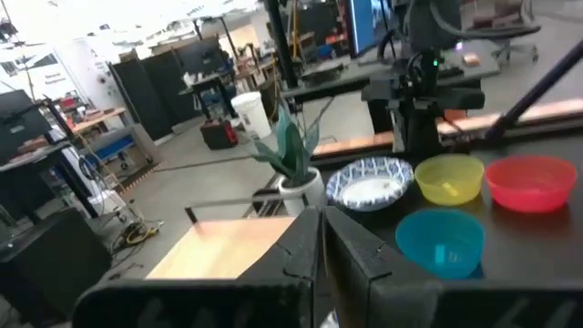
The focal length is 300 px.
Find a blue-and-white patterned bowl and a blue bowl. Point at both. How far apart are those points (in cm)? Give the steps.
Blue-and-white patterned bowl: pixel (369, 183), depth ≈ 66.6 cm
Blue bowl: pixel (440, 233), depth ≈ 46.6 cm
Gap across the image ≈ 9.3 cm
Depth gap = 66.6 - 46.6 = 20.0 cm
Distance = √(gap across the image² + depth gap²) = √(9.3² + 20.0²) = 22.1 cm
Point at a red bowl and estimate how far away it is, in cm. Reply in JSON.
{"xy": [531, 180], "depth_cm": 51.7}
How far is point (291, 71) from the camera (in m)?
1.296
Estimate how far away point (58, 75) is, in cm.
420.8
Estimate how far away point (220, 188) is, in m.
3.132
